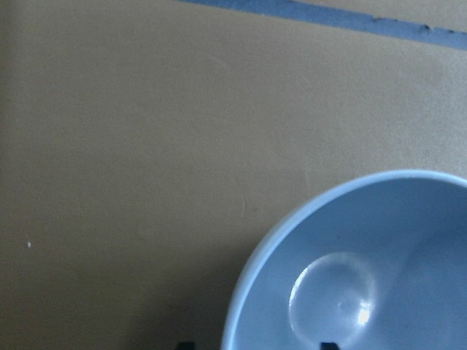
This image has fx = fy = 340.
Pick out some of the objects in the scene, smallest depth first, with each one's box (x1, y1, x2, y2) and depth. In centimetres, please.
- light blue bowl: [222, 170, 467, 350]; 16.9 cm
- blue tape strip: [180, 0, 467, 50]; 18.3 cm

